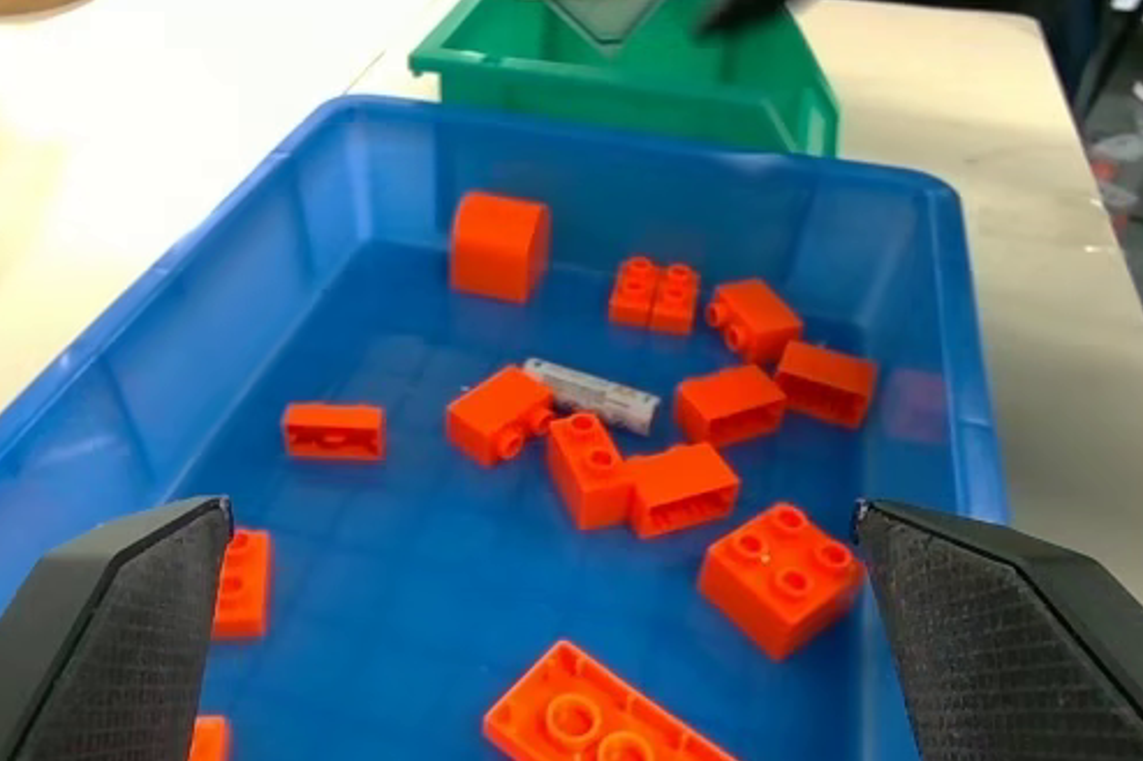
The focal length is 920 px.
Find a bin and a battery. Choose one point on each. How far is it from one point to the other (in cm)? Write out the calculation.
Bin: at (540, 526), depth: about 26.6 cm
Battery: at (598, 389), depth: about 29.1 cm
Offset in the image plane: about 4.7 cm
Depth offset = 29.1 - 26.6 = 2.5 cm
Total distance = sqrt(offset in the image plane^2 + depth offset^2) = sqrt(4.7^2 + 2.5^2) = 5.3 cm
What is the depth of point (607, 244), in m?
0.352
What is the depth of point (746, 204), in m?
0.328
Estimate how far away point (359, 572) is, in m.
0.255
